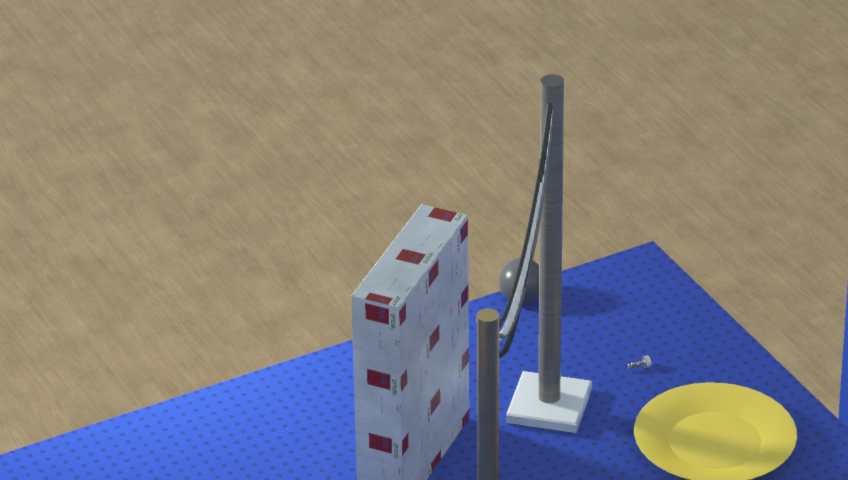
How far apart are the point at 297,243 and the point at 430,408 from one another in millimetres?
2050

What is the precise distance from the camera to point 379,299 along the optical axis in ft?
12.44

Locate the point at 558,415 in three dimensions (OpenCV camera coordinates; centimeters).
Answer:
(15.5, 20.2, 406.3)

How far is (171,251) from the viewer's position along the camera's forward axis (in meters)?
5.96

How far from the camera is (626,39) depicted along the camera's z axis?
21.334 feet

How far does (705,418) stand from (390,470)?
0.40 meters

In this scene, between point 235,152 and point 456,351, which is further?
point 235,152

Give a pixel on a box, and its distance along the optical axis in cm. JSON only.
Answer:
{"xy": [412, 349], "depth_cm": 385.0}

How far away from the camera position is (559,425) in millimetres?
4057

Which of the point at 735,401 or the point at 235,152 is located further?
the point at 235,152

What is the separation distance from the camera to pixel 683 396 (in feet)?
13.43

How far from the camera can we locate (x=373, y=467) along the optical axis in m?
3.92

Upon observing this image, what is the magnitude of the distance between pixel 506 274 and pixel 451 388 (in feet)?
0.91

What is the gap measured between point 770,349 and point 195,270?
973 mm

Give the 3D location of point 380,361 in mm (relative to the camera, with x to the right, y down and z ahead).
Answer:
(-47, 132, 3833)

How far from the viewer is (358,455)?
392.3cm

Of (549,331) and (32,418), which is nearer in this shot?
(549,331)

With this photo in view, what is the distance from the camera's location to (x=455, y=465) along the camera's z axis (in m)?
4.01
